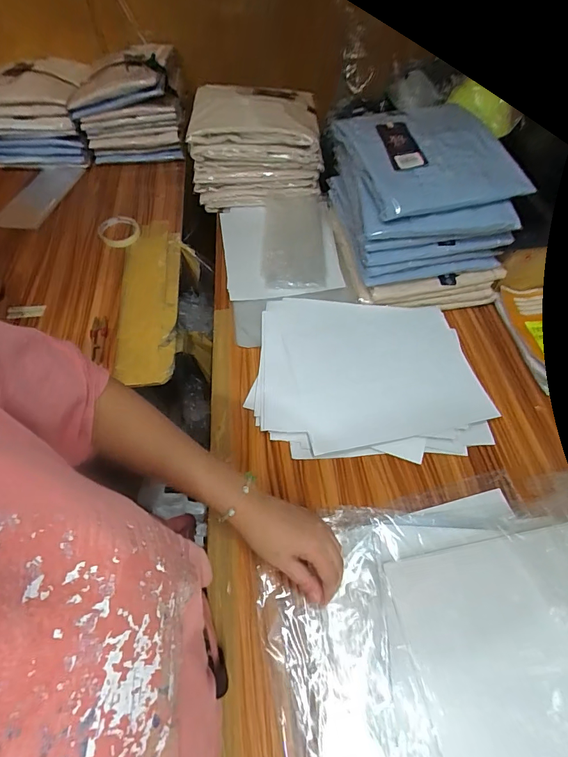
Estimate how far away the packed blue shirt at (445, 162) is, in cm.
58.3
